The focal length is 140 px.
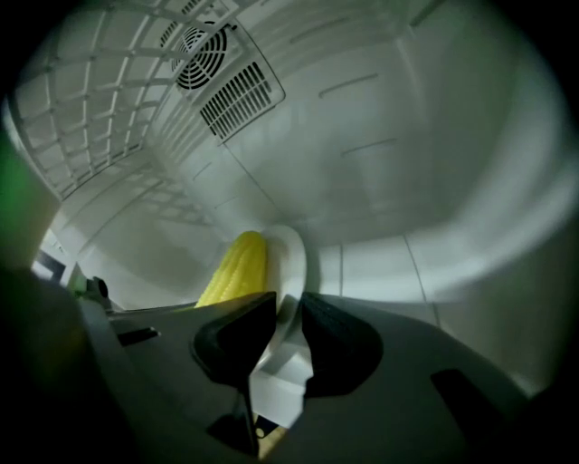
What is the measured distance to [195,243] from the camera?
9.59 inches

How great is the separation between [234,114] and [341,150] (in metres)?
0.13

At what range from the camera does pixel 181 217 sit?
0.22m

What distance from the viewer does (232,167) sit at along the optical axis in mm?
176

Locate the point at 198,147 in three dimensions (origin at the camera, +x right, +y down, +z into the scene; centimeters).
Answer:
(-13.1, -11.9, 16.0)

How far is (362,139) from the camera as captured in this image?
0.392ft

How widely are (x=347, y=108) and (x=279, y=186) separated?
0.412ft

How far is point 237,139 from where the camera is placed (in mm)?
146

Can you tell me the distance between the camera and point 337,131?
121mm

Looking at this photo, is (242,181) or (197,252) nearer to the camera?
(242,181)

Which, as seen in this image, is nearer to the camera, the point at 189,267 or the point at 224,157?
the point at 224,157

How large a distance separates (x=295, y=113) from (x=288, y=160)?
0.06m

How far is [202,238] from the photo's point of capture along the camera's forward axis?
258mm

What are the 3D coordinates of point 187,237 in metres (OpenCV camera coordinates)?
(-0.195, 0.017, 0.229)

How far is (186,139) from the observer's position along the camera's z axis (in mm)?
152

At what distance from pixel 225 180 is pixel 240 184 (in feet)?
0.08

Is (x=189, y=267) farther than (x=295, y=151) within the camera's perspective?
Yes
